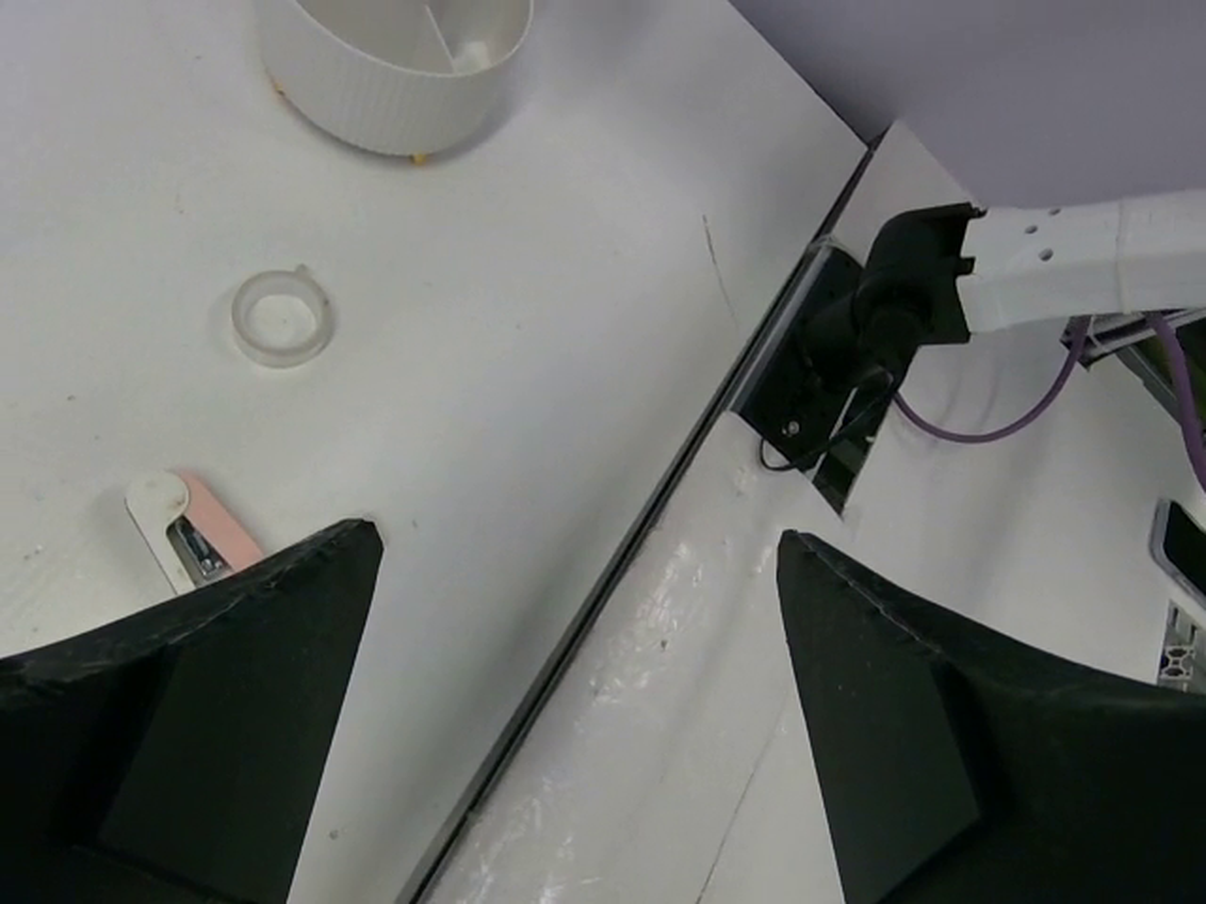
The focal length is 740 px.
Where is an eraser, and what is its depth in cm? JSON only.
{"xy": [195, 537], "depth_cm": 35.2}
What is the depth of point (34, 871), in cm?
6.7
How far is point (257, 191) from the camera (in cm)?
42.6
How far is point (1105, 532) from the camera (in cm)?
71.3
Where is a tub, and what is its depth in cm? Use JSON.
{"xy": [387, 87], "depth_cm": 39.3}
